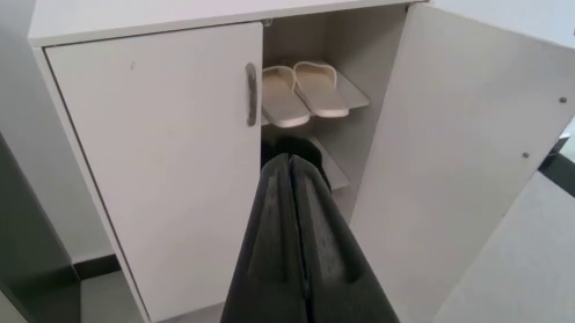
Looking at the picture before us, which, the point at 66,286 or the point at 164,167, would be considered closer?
the point at 164,167

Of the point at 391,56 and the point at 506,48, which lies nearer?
the point at 506,48

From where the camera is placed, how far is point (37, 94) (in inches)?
27.14

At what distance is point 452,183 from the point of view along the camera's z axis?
618 millimetres

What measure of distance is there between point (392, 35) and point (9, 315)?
0.81 m

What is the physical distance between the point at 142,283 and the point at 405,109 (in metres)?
0.57

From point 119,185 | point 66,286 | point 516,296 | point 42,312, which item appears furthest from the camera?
point 516,296

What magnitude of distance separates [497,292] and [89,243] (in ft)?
3.77

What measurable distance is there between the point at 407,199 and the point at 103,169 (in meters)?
0.52

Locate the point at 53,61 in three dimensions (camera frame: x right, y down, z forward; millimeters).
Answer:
(-254, -108, 400)

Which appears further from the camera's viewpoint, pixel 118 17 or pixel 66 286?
pixel 66 286

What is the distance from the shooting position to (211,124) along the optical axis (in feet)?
1.75

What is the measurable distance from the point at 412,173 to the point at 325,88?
0.22 meters

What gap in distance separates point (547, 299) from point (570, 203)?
0.44 m

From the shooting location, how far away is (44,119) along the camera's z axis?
72.4 centimetres

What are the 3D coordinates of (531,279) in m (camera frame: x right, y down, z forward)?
(0.719, 0.352, 1.166)

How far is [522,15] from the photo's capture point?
109.0cm

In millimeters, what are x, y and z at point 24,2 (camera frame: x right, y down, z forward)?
(-427, -258, 600)

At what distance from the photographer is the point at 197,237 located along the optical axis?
0.67 m

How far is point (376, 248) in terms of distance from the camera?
2.771 ft

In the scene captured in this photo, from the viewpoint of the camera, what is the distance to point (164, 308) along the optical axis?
78.1 centimetres

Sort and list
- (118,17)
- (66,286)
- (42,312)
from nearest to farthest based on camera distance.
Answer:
(118,17), (42,312), (66,286)

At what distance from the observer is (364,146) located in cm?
78.8
